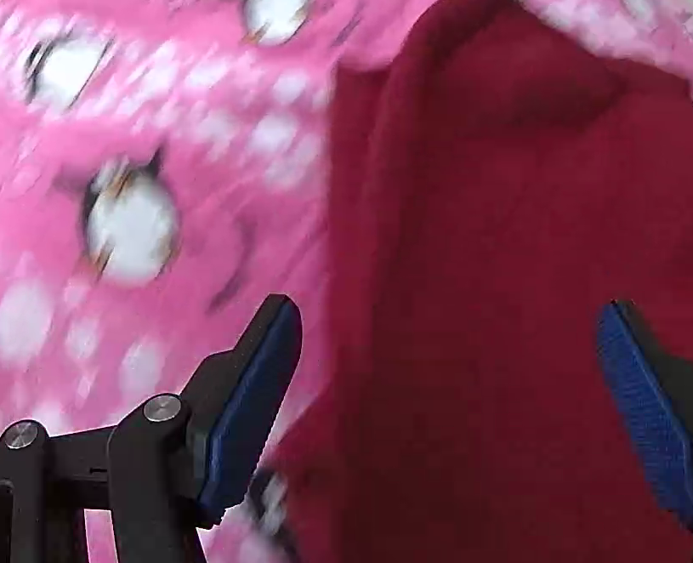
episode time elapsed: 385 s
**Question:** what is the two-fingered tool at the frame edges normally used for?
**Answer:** gripping and picking up objects

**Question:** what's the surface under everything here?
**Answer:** pink patterned fabric with penguins

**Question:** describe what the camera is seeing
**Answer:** A black gripper with blue finger pads is over a dark red cloth item lying on pink fabric printed with penguins and white spots.

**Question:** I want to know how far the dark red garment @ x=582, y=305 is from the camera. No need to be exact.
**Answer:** 16 centimeters

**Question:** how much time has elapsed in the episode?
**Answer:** 385 s

